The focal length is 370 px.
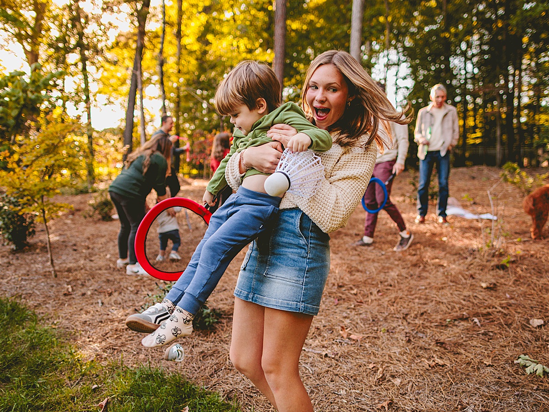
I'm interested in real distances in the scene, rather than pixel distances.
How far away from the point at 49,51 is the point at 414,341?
13239 mm

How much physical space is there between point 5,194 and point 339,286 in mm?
5776

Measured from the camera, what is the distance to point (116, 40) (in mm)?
13528

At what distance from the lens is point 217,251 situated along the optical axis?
157 centimetres

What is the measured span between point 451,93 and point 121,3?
14.1 metres

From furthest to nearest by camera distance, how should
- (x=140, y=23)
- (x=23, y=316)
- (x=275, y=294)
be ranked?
(x=140, y=23) → (x=23, y=316) → (x=275, y=294)

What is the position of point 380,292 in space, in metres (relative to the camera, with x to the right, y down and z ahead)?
(1.28, 1.05, 4.38)

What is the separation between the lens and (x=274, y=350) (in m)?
1.50

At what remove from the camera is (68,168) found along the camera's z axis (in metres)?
5.16

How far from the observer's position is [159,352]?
333 cm

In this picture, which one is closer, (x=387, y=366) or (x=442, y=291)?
(x=387, y=366)

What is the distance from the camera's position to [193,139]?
1813cm

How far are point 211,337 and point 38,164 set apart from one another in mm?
3235

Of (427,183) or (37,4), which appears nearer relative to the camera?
(427,183)

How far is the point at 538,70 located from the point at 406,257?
11183 millimetres

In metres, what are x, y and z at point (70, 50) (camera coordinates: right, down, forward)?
(-6.60, -5.04, 12.22)

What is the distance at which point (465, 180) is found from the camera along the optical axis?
12.1m

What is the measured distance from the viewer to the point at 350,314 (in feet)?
12.9

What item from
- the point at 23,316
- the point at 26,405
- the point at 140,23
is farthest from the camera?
the point at 140,23

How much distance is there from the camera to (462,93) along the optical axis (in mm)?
16144

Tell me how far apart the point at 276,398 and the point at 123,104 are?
75.0 feet

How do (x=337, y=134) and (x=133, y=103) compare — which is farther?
(x=133, y=103)

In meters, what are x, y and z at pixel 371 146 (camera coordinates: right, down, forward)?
(0.44, -0.27, 1.63)
